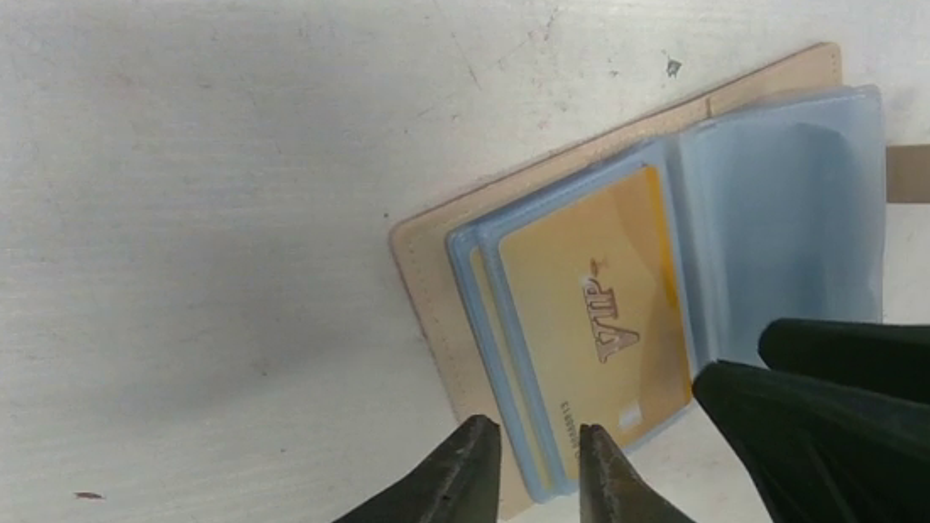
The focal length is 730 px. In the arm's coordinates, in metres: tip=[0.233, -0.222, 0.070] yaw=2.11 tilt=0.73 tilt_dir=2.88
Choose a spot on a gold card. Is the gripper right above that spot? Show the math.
Gold card: pixel (587, 259)
Spot straight below the gripper: (419, 336)
Error right in the image ≈ 0.047 m
Error up in the image ≈ 0.018 m
Image right, in the arm's axes = (cos(yaw), sin(yaw)) = (cos(2.11), sin(2.11)) = (-0.513, 0.858)
Image up, in the arm's axes = (-sin(yaw), cos(yaw)) = (-0.858, -0.513)
Move = error right × image right + error up × image up = 0.047 × (-0.513, 0.858) + 0.018 × (-0.858, -0.513) = (-0.040, 0.031) m
Target = tip + move = (0.233, -0.222) + (-0.040, 0.031) = (0.193, -0.191) m
Length of the move = √((-0.040)² + 0.031²) = 0.051 m
Lined up (within 0.02 m)? 0.051 ≥ 0.02, so no
